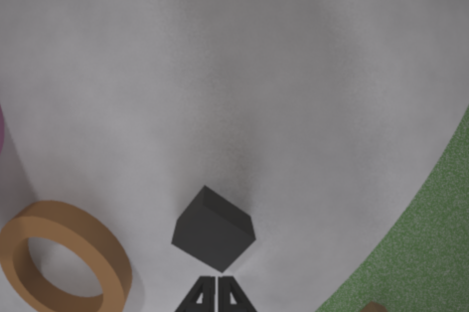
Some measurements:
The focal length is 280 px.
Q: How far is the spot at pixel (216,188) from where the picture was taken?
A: The depth is 16.5 centimetres.
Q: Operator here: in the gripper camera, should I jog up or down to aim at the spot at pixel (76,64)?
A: Up, in the camera frame.
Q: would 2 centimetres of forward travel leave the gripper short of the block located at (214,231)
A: yes
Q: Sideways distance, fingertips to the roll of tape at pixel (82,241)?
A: Best guess: 8.1 centimetres to the left.
